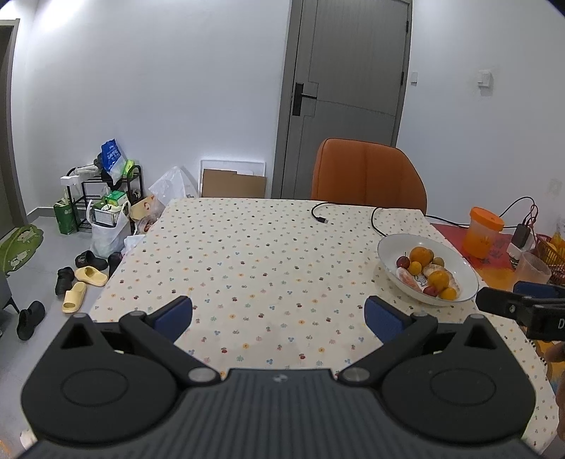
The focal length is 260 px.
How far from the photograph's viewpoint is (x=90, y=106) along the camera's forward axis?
144.5 cm

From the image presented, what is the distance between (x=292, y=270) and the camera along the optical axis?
1.398ft

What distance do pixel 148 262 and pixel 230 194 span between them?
1.465m

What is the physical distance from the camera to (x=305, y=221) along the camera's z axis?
1.930ft

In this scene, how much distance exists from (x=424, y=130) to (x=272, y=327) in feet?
5.315

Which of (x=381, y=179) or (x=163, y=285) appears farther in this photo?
(x=381, y=179)

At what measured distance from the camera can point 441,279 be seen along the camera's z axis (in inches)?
14.80

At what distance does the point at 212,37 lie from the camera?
1338 mm

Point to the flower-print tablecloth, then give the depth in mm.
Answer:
(247, 257), 444 mm

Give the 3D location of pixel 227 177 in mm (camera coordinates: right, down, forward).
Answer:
(-361, -403, 1766)

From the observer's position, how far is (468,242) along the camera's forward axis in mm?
548

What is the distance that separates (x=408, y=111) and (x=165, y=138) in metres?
1.740

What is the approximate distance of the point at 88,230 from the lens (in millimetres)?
1762

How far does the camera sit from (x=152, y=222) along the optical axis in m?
1.714

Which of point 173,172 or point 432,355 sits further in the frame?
point 173,172

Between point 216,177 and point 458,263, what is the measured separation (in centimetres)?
161.5

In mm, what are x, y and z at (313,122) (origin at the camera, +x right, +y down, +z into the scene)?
(227, -776, 1677)

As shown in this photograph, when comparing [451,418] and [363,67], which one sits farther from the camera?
[363,67]
